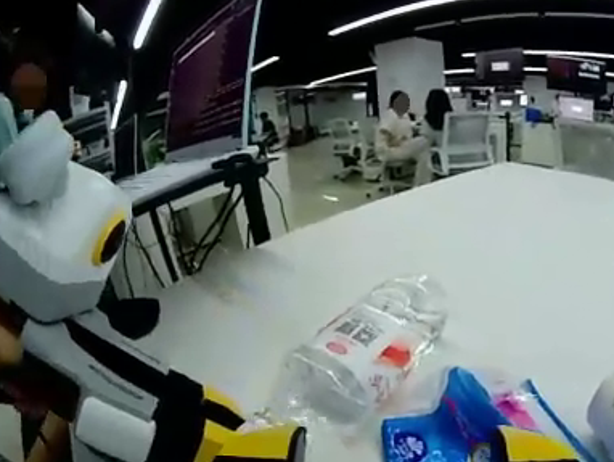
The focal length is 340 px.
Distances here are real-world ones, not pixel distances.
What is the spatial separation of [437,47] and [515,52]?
2.884 m

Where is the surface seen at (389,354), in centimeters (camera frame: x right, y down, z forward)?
(4.6, 7.1, 18.1)

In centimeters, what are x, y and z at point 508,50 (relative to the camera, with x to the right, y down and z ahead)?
(184.4, -192.4, 263.2)

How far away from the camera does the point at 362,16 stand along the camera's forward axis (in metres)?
4.277

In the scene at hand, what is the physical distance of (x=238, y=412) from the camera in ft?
0.551

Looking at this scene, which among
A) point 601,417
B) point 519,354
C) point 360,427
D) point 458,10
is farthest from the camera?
point 458,10

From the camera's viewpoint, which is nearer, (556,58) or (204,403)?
(204,403)

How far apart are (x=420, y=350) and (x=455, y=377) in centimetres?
5.4

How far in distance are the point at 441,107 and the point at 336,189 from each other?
1902mm

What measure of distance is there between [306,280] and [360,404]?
0.224 meters

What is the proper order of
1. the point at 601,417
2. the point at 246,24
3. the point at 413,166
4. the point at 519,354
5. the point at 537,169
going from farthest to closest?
the point at 413,166 → the point at 537,169 → the point at 246,24 → the point at 519,354 → the point at 601,417

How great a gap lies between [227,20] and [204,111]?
0.486ft

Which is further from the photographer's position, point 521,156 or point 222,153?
point 521,156

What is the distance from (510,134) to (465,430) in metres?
3.897

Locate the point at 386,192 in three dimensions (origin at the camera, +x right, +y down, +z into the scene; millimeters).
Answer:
(855, -431, 3633)

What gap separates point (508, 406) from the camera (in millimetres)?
157

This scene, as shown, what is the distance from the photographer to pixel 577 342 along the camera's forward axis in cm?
19.2

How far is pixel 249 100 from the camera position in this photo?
408 mm

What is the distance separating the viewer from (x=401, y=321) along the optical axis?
0.198m

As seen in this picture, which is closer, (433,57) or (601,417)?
(601,417)

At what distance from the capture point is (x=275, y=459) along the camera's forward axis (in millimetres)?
78

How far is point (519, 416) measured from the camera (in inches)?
5.82

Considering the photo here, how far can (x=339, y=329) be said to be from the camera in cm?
19.3
